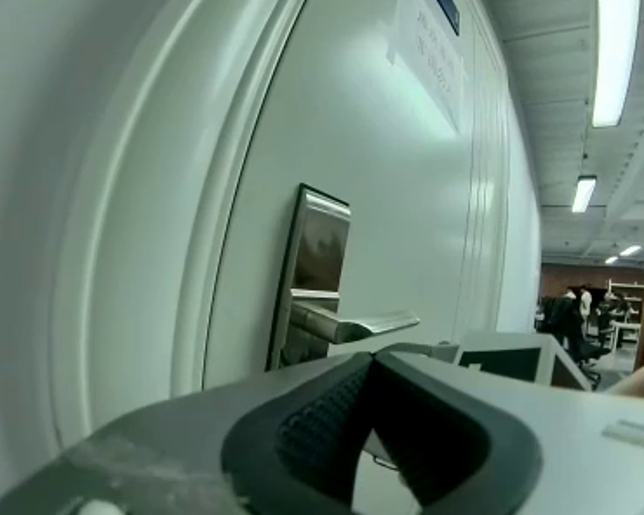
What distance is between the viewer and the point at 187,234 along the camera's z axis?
17.8 cm

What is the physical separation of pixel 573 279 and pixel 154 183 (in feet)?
18.957

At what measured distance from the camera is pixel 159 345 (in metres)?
0.172

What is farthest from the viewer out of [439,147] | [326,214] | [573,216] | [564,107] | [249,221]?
[573,216]

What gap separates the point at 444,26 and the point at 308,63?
0.495m

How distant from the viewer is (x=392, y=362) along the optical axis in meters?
0.097

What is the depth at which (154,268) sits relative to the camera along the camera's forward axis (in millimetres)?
161

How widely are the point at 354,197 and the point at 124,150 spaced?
23.9 centimetres

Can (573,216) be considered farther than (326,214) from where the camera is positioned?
Yes

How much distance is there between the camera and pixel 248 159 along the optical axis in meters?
0.209

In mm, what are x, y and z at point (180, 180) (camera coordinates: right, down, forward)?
(-96, -49, 162)

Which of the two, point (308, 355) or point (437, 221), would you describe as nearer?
point (308, 355)

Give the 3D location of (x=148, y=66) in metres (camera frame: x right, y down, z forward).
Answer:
(-0.109, -0.108, 0.121)

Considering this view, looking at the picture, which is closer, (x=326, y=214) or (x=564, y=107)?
(x=326, y=214)

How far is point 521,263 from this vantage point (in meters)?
1.407

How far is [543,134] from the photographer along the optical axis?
1.539 m

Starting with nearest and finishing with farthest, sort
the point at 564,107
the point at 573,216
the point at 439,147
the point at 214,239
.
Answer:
the point at 214,239
the point at 439,147
the point at 564,107
the point at 573,216

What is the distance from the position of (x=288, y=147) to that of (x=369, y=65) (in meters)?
0.190

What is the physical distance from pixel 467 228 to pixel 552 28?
4.509 ft

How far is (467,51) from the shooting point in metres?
0.534

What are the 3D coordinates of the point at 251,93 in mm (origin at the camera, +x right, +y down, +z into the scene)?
(-63, -134, 192)

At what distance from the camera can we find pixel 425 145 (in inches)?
16.18

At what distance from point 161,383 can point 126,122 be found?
0.568 feet
